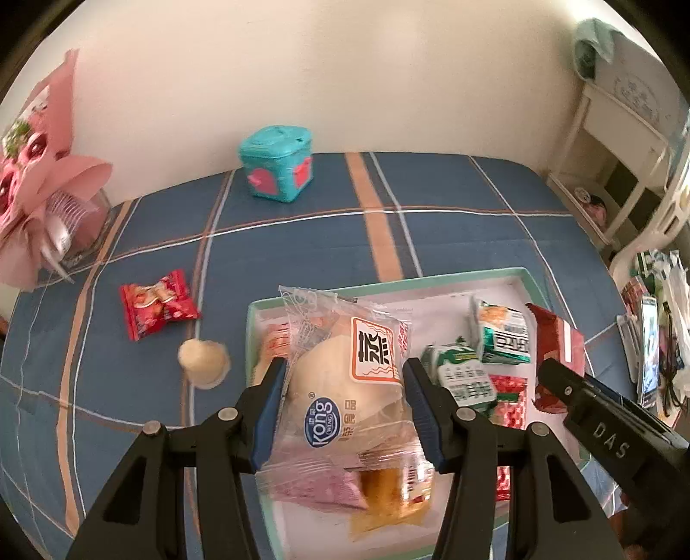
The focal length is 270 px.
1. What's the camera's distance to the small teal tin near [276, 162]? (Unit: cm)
Roughly 27.3 cm.
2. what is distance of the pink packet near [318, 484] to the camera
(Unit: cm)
About 12.5 cm from the camera.
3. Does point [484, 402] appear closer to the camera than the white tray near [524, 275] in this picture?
yes
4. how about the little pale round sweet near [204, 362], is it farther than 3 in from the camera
yes
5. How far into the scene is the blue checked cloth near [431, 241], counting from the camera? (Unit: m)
The blue checked cloth near [431, 241] sits about 0.292 m away.
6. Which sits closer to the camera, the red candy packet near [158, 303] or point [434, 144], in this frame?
Pretty sure it's the red candy packet near [158, 303].
